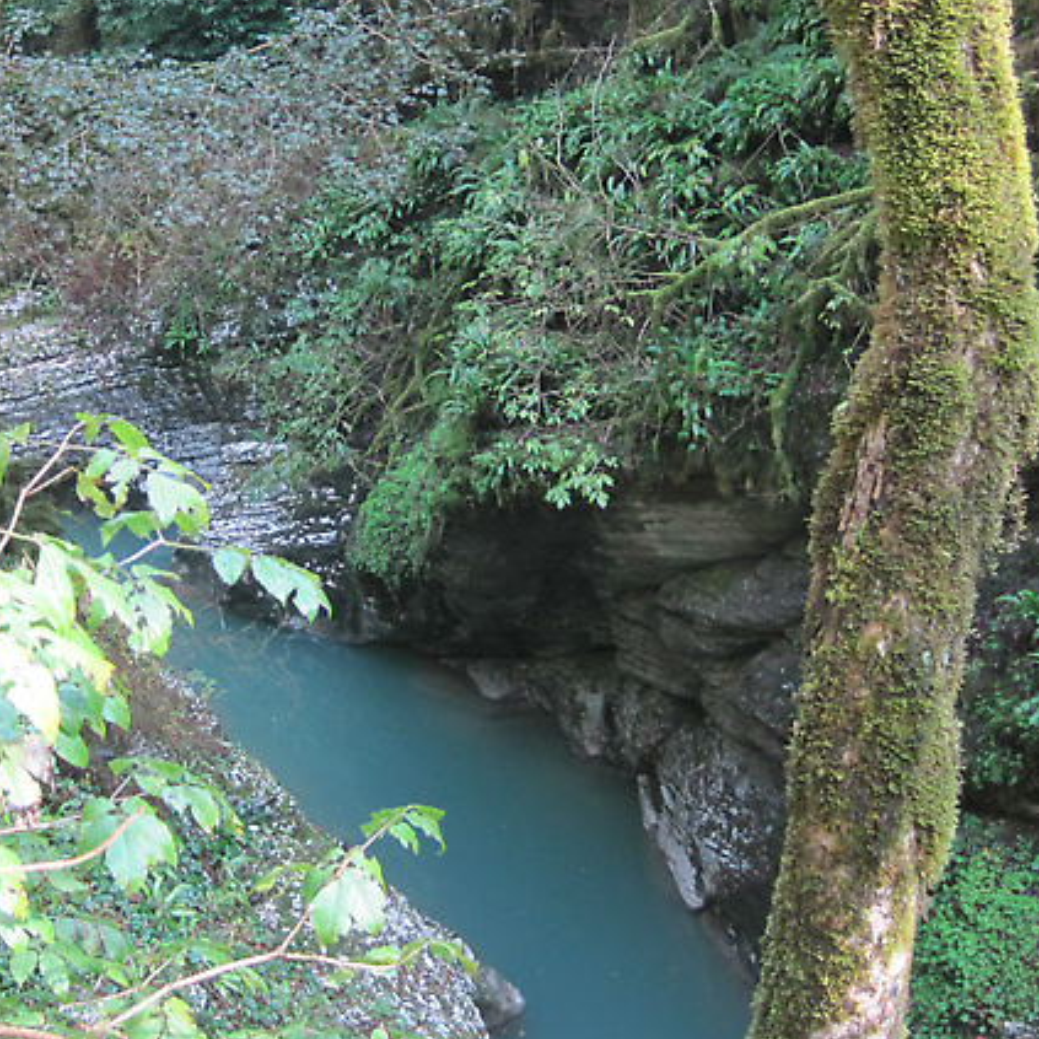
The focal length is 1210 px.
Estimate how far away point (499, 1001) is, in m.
6.445
